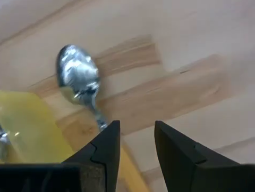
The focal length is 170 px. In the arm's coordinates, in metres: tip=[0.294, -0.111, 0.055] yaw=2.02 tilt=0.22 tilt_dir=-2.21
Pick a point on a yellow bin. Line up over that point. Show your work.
Yellow bin: at (9, 128)
Where the gripper would land: (139, 107)
Gap right in the picture ≈ -0.094 m
Gap up in the picture ≈ -0.006 m
Picture right, in the arm's axes = (cos(yaw), sin(yaw)) = (cos(2.02), sin(2.02)) = (-0.434, 0.901)
Picture up, in the arm's axes = (-sin(yaw), cos(yaw)) = (-0.901, -0.434)
Move = gap right × picture right + gap up × picture up = -0.094 × (-0.434, 0.901) + (-0.006) × (-0.901, -0.434) = (0.046, -0.082) m
Goal = tip + move = (0.294, -0.111) + (0.046, -0.082) = (0.340, -0.193) m
Length of the move = √(0.046² + (-0.082)²) = 0.094 m
Lined up before the move (within 0.02 m)? 0.094 ≥ 0.02, so no
